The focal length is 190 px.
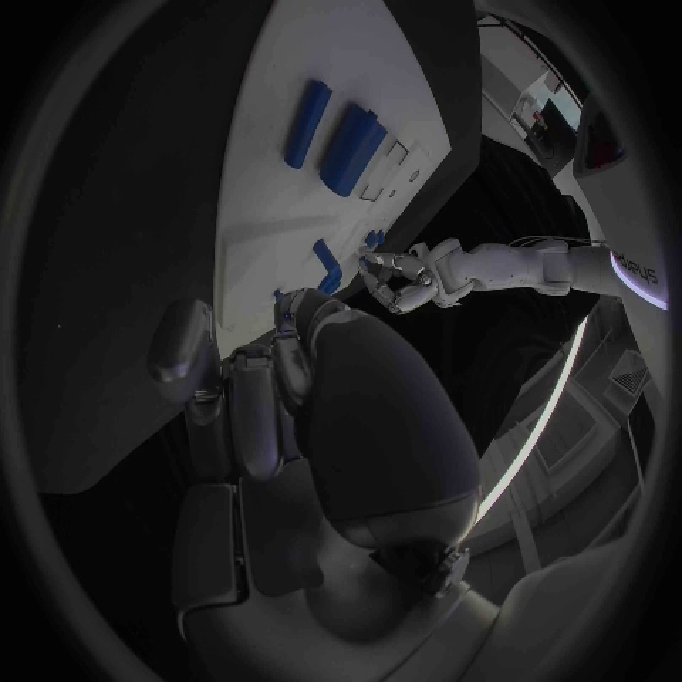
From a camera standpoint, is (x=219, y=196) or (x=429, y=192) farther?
(x=429, y=192)

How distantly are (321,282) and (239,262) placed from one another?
0.219 metres

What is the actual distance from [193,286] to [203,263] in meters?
0.020

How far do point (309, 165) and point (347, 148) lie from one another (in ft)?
0.107

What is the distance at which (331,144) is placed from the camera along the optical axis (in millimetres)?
121

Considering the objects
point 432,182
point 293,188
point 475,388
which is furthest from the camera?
point 475,388

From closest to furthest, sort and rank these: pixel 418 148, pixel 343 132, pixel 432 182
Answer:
pixel 343 132, pixel 418 148, pixel 432 182

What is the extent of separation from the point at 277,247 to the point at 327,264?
6.4cm

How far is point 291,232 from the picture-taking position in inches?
6.68

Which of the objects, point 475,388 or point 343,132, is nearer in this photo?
point 343,132

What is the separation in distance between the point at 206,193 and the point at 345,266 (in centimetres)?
32.8

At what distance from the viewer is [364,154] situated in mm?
117

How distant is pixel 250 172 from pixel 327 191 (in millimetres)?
90

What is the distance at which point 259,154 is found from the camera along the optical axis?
0.295 feet

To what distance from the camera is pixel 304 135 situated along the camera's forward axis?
87 mm

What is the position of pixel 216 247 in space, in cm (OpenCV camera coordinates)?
(-8.8, -5.5, 11.9)

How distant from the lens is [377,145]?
0.115 m

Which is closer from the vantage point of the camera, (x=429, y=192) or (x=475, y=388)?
(x=429, y=192)

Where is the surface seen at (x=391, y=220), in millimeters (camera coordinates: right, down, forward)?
(114, -197, 356)

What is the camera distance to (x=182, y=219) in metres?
0.084

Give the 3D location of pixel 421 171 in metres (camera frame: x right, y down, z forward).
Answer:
(0.139, -0.222, 0.249)

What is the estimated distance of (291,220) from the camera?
0.545ft

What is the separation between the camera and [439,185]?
15.15 inches
